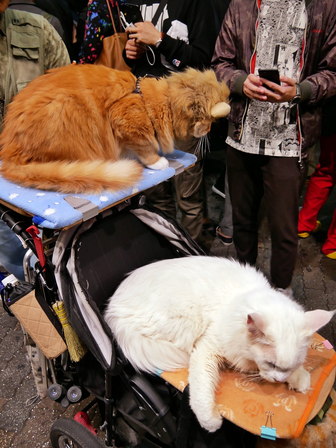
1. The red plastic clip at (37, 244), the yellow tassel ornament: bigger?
the yellow tassel ornament
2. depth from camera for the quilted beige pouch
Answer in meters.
1.068m
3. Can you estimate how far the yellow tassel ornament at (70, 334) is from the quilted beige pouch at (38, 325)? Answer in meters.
0.095m
